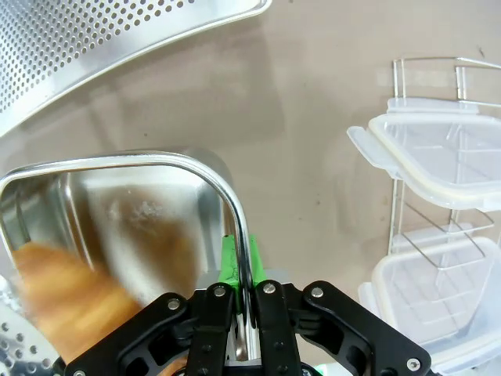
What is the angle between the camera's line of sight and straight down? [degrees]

20°

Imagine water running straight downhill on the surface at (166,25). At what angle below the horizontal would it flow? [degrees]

9°

